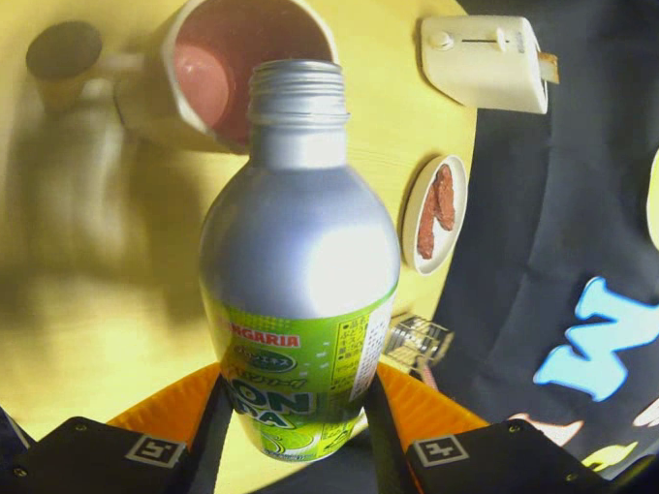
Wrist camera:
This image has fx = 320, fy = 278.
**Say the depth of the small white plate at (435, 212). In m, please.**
I'd say 0.471 metres.

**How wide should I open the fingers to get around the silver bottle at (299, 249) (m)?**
Looks like 0.057 metres.

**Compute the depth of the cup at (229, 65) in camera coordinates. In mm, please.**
About 202 millimetres.

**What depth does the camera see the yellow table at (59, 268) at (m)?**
It's 0.180 metres away.

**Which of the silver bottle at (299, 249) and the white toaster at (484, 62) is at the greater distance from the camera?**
The white toaster is deeper.

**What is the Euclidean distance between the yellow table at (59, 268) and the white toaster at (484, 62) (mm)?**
501 millimetres or so.

